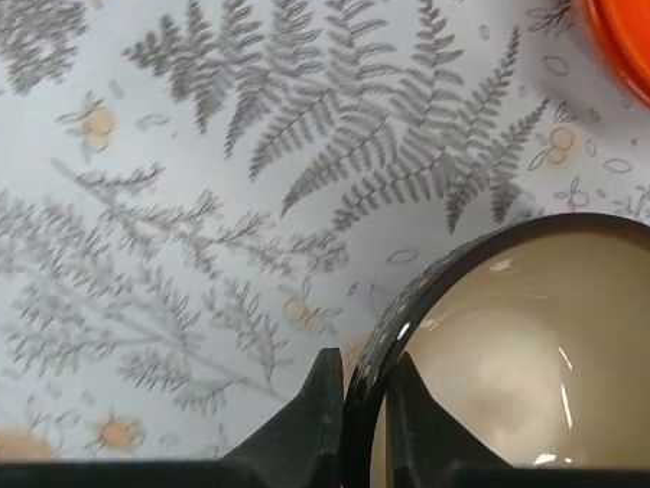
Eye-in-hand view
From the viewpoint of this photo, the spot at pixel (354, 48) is 0.22m away.
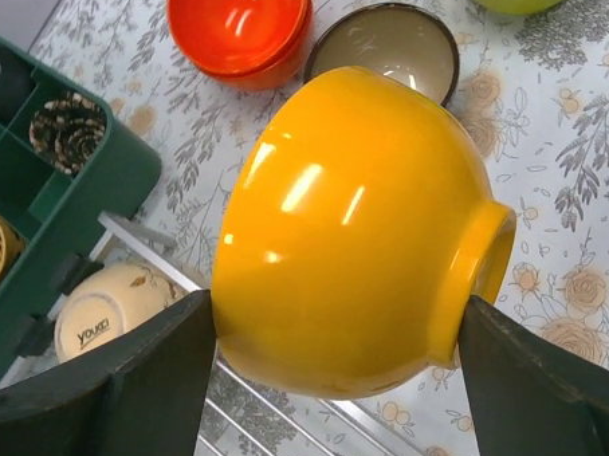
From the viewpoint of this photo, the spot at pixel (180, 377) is 0.12m away.
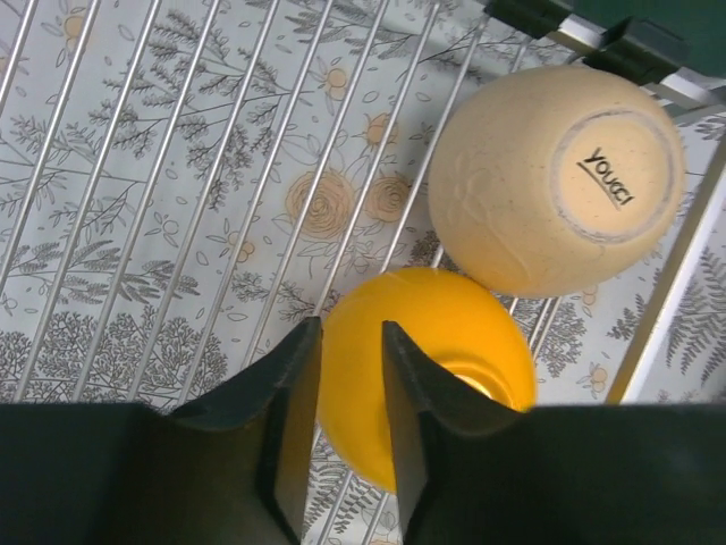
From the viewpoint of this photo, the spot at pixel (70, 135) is 0.24m away.
